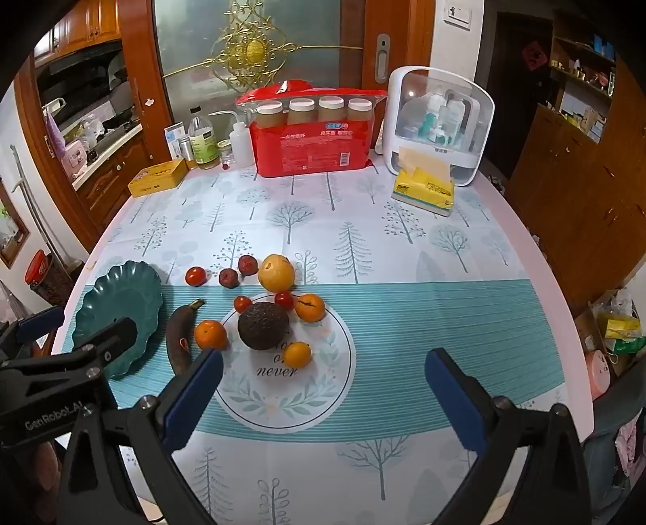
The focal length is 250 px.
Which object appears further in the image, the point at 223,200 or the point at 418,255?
the point at 223,200

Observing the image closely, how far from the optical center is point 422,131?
0.497 meters

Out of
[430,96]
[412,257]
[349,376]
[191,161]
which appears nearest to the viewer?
[349,376]

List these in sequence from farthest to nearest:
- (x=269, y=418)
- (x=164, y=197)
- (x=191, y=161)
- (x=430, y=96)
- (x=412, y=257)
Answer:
(x=191, y=161) → (x=164, y=197) → (x=430, y=96) → (x=412, y=257) → (x=269, y=418)

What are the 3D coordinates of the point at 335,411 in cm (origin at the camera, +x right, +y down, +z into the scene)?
(1.4, 16.2, 26.9)

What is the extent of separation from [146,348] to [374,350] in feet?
1.142

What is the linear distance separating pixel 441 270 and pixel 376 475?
336 millimetres

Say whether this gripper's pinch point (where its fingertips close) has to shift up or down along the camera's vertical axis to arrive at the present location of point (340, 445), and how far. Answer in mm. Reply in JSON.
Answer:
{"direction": "down", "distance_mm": 161}

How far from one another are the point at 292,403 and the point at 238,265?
0.224 metres

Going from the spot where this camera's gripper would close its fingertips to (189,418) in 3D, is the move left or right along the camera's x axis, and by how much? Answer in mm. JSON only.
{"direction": "left", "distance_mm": 54}

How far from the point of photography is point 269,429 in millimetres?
254

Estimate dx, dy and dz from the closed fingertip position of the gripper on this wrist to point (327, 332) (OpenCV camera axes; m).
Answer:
(0.004, 0.038, 0.204)

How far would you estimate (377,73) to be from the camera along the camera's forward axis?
0.504 metres

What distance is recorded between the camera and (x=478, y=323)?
13.15 inches

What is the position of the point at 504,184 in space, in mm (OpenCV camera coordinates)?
(1776, -920, 1818)

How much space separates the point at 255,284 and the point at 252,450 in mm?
245

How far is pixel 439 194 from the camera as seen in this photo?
17.80 inches

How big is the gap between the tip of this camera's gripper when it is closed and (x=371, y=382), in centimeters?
19.7

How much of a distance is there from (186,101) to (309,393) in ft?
2.746

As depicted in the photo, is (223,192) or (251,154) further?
(251,154)

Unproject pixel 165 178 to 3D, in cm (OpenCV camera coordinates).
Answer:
(-44.3, -27.7, 54.5)

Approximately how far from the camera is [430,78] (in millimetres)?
418

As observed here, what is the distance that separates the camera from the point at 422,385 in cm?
28.5

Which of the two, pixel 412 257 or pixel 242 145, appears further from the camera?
pixel 242 145

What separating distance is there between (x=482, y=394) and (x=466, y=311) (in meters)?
0.325

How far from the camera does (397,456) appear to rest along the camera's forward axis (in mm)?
231

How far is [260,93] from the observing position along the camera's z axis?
0.406m
